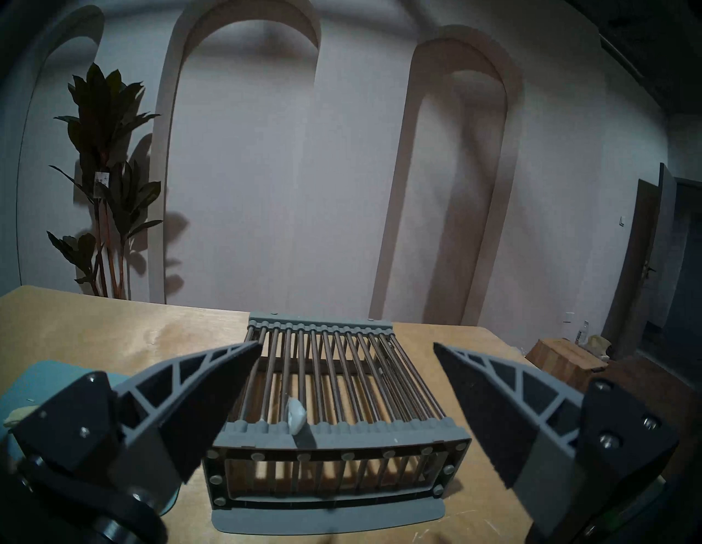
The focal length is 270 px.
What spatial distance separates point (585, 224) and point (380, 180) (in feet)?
5.509

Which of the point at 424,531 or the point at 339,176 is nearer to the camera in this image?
the point at 424,531

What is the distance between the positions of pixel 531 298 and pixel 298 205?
5.795ft

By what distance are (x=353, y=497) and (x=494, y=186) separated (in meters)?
2.037

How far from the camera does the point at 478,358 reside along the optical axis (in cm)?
9.0

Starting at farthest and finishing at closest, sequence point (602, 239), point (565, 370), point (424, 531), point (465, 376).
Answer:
point (602, 239) → point (565, 370) → point (424, 531) → point (465, 376)

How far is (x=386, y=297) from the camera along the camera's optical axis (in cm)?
186.7

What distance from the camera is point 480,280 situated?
1.837 m

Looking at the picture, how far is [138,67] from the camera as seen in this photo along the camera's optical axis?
42.75 inches

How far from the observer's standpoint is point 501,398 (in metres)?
0.071

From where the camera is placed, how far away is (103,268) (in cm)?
121.5

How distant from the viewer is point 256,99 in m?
1.413

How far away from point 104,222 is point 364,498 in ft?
5.517

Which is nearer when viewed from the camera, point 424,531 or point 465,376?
point 465,376

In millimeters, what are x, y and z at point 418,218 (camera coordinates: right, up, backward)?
(473, 360, -1760)

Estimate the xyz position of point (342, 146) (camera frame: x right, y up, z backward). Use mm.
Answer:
(-23, 675, -1397)

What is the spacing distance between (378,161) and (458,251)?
88.5 cm

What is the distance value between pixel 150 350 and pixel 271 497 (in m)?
0.317

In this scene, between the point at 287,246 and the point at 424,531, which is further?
the point at 287,246

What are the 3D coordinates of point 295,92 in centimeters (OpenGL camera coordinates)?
(-29.9, 103.4, -143.6)

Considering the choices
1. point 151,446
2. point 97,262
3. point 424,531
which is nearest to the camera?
point 151,446

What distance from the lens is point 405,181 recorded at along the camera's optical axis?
1685 millimetres

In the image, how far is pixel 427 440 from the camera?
0.662 feet
